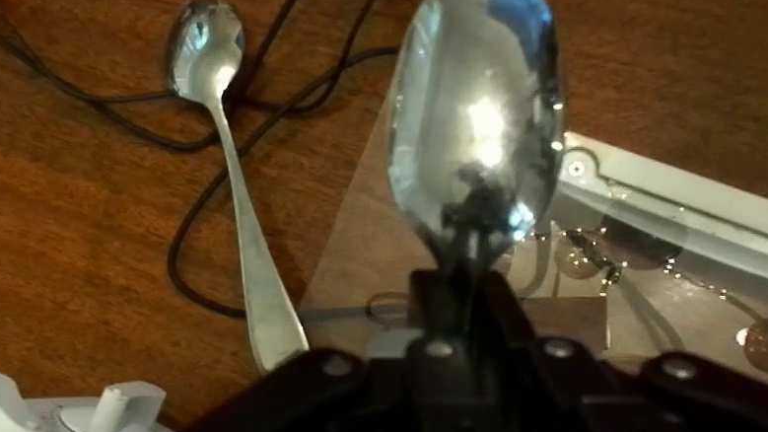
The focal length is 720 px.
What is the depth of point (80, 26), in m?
0.366
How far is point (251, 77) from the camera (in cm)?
34.1
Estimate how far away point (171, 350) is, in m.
0.330
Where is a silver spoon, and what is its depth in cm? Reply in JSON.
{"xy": [476, 98], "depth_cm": 15.0}
